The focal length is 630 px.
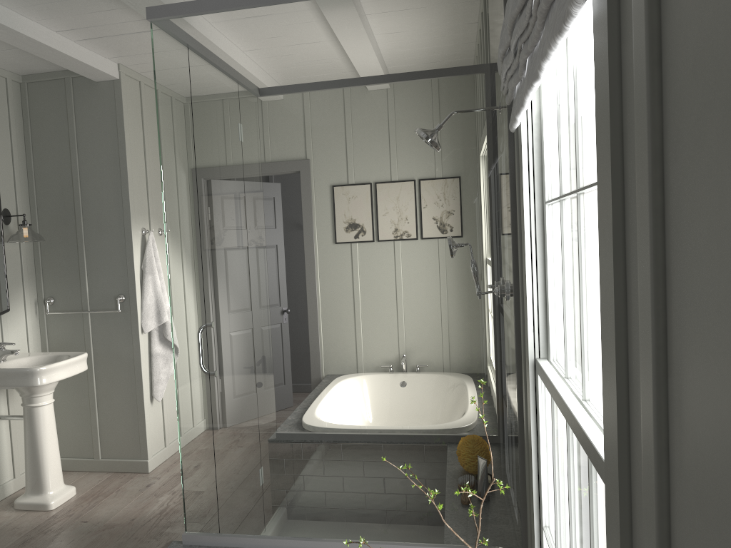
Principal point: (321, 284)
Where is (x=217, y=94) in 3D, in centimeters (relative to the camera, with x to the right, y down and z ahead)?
(-35, -65, 215)

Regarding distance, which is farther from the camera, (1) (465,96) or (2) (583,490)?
(1) (465,96)

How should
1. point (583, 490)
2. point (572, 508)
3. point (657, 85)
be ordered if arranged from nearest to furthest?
point (657, 85) → point (583, 490) → point (572, 508)

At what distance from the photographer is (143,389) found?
14.2 ft

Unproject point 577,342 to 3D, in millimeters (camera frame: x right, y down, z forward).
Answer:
(542, 124, 1337)

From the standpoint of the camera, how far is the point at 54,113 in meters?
4.33

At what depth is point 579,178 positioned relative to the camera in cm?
124

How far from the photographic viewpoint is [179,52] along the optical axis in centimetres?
217

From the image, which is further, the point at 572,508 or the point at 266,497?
the point at 266,497

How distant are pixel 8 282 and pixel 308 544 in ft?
9.77

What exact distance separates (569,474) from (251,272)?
4.04ft

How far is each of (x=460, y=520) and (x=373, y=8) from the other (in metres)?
1.69

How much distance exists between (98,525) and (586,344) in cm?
318

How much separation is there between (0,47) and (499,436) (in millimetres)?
3558

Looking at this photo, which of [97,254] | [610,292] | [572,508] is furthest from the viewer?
[97,254]

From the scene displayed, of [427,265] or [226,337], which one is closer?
[427,265]

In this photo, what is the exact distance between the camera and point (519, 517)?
6.70 feet

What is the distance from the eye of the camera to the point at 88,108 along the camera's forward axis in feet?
14.0

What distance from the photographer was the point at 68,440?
4490 mm

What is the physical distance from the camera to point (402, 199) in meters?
2.05

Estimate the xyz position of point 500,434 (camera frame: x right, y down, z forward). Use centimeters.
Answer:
(58, 49, 204)

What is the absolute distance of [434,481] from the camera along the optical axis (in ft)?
6.86

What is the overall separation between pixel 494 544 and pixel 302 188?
1330mm
